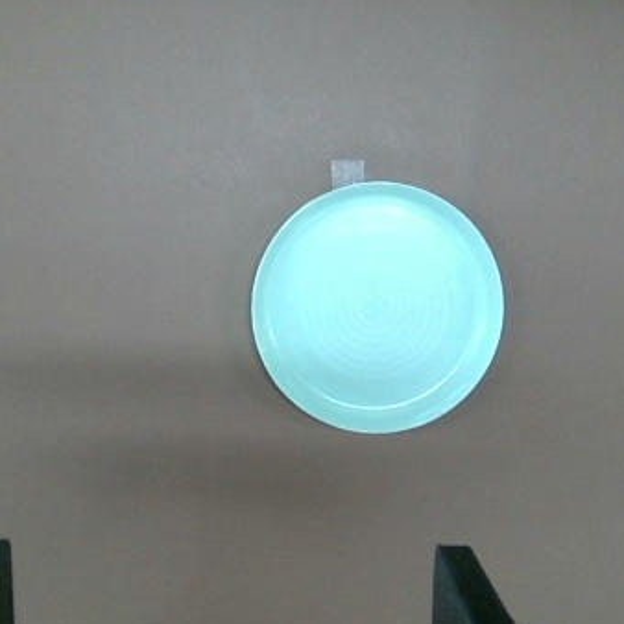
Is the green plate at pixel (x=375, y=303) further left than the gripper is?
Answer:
no
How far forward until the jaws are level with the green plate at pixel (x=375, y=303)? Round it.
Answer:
37 centimeters
